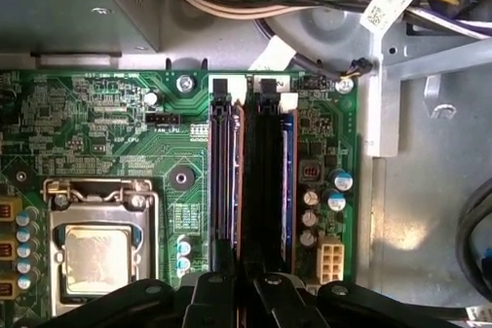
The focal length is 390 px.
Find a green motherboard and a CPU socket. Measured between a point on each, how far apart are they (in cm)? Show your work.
Green motherboard: pixel (51, 189), depth ≈ 17.7 cm
CPU socket: pixel (102, 234), depth ≈ 17.6 cm
Offset in the image plane ≈ 3.2 cm
Depth offset = 17.7 − 17.6 = 0.1 cm
Distance = √(offset in the image plane² + depth offset²) = √(3.2² + 0.1²) = 3.2 cm
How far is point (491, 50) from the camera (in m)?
0.108
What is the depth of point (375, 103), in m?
0.181
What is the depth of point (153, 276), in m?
0.177
